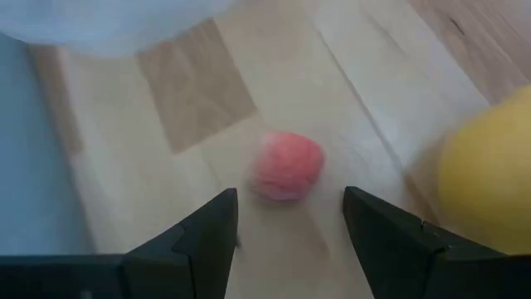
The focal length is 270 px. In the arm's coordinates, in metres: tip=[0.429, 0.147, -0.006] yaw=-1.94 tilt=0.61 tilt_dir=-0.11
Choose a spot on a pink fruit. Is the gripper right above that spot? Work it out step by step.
Pink fruit: pixel (285, 166)
Going straight down, the gripper lands at: (293, 196)
Offset right in the picture ≈ -0.002 m
Offset up in the picture ≈ 0.010 m
Picture right, in the arm's axes = (cos(yaw), sin(yaw)) = (cos(-1.94), sin(-1.94)) = (-0.361, -0.933)
Picture up, in the arm's axes = (-sin(yaw), cos(yaw)) = (0.933, -0.361)
Move = offset right * picture right + offset up * picture up = -0.002 * (-0.361, -0.933) + 0.010 * (0.933, -0.361) = (0.010, -0.002) m
Target = tip + move = (0.429, 0.147) + (0.010, -0.002) = (0.439, 0.145) m
Length of the move = sqrt(0.010^2 + (-0.002)^2) = 0.010 m
Lined up (within 0.02 m)? 0.010 < 0.02, so yes
